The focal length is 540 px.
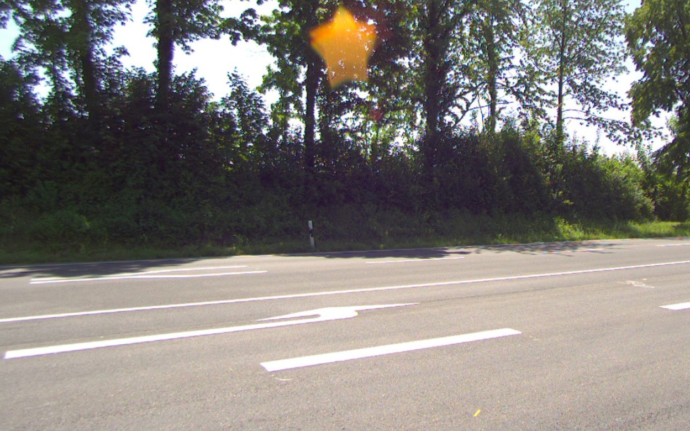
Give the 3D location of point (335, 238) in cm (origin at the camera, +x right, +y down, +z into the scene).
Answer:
(-29, 73, 1774)

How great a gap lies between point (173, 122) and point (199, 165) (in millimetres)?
1637

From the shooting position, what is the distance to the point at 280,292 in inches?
329

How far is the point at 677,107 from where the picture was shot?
34767mm

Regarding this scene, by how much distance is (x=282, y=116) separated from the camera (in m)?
23.6

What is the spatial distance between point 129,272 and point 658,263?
36.8ft

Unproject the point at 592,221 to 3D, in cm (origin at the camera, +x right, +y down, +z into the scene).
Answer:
(1353, 31, 2885)

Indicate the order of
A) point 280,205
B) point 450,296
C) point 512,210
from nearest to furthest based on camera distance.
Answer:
point 450,296 → point 280,205 → point 512,210

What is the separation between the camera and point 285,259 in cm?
1274

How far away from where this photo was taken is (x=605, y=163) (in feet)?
111

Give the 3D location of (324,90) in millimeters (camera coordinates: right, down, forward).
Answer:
(-906, -5303, 24093)

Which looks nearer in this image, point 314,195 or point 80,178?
point 80,178

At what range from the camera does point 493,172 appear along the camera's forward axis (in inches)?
1034

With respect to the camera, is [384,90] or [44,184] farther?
[384,90]

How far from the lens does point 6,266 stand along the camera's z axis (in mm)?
11292

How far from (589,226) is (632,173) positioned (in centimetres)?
1263

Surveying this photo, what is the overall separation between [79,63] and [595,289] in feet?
58.0

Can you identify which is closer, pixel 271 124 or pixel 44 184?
pixel 44 184

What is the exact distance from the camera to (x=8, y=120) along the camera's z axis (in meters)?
17.0

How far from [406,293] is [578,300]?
8.29 feet

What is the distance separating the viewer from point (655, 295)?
27.5 ft

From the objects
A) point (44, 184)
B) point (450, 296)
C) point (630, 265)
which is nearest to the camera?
point (450, 296)

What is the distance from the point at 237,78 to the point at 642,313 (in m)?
17.5
